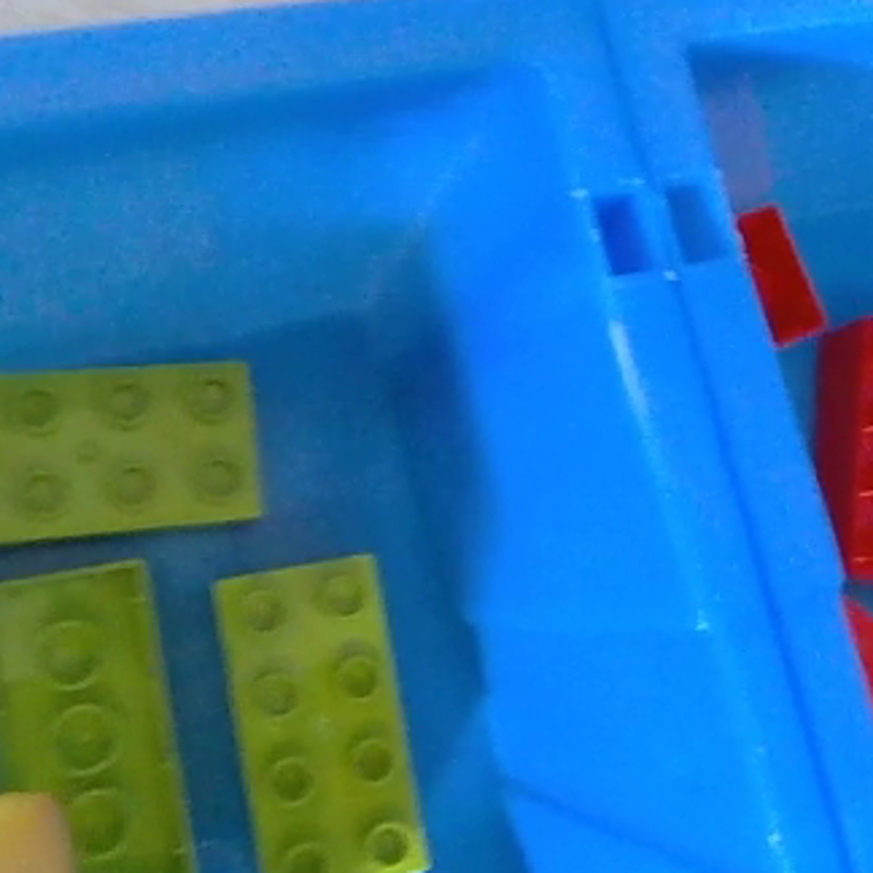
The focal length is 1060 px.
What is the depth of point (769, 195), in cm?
24.9
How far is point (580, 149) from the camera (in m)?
0.142
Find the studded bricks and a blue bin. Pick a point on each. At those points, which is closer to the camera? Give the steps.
Studded bricks: at (324, 723), depth ≈ 20.8 cm
Blue bin: at (669, 615), depth ≈ 14.6 cm
Depths: 14.6 < 20.8
Closer: blue bin
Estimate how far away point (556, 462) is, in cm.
16.7
